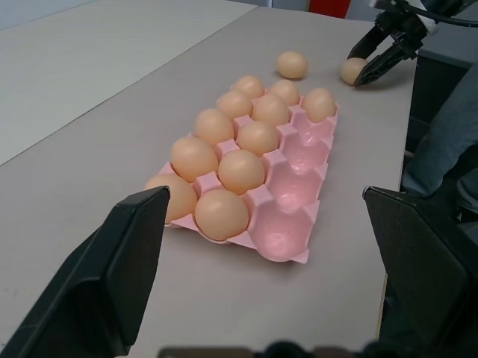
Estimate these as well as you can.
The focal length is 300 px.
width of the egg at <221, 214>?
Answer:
3.8 centimeters.
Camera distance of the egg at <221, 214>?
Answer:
20.8 centimeters.
